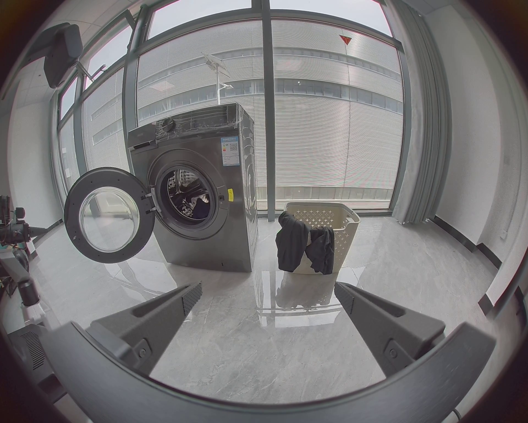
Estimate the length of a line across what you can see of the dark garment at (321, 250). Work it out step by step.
Physical span ≈ 13.2 cm
Edges: (305, 249), (334, 251)
Span in pixels = sqrt((334 - 305)^2 + (251 - 249)^2) = 29 px
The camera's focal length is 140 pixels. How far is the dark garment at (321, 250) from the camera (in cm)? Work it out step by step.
Distance = focal length * physical span / span in pixels = 140 * 13.2 / 29 = 63.7 cm
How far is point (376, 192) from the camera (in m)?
1.361
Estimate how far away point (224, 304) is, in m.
0.611
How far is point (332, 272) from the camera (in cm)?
75.6
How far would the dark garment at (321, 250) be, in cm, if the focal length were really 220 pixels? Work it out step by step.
Distance = focal length * physical span / span in pixels = 220 * 13.2 / 29 = 100.1 cm
